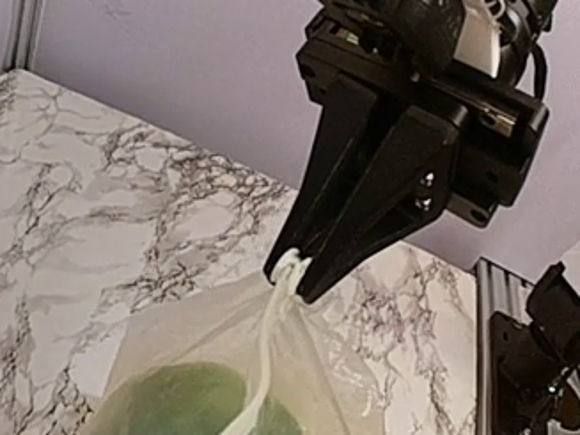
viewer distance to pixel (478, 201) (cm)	24.0
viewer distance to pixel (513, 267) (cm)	80.9
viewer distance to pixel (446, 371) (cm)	60.0
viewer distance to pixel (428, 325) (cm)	65.0
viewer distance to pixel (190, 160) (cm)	74.2
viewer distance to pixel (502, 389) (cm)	58.9
